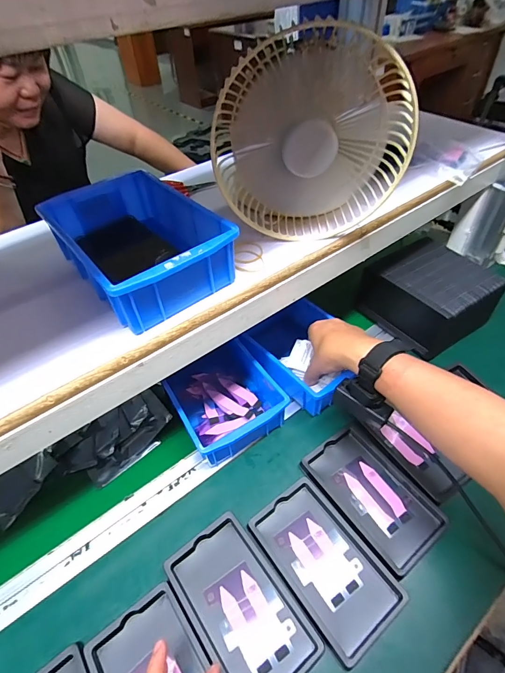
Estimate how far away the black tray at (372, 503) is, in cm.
45.2
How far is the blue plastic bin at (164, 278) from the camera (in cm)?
38.8
